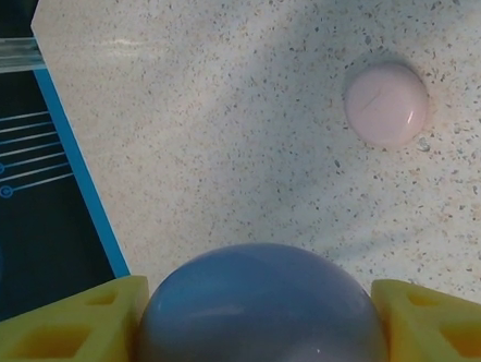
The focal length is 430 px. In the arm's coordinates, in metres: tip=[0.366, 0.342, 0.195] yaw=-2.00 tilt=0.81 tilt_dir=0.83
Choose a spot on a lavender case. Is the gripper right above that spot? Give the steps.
Lavender case: pixel (261, 325)
Going straight down, the gripper lands at: (263, 302)
Error right in the picture ≈ 0.014 m
Error up in the picture ≈ 0.008 m (measured parallel to the ground, though from here the point appears below the landing spot)
Picture right, in the arm's axes = (cos(yaw), sin(yaw)) = (cos(-2.00), sin(-2.00)) = (-0.416, -0.909)
Picture up, in the arm's axes = (-sin(yaw), cos(yaw)) = (0.909, -0.416)
Move = error right × picture right + error up × picture up = 0.014 × (-0.416, -0.909) + 0.008 × (0.909, -0.416) = (0.001, -0.016) m
Goal = tip + move = (0.366, 0.342) + (0.001, -0.016) = (0.367, 0.326) m
Distance to move = √(0.001² + (-0.016)²) = 0.016 m
Lined up (within 0.02 m)? 0.016 < 0.02, so yes
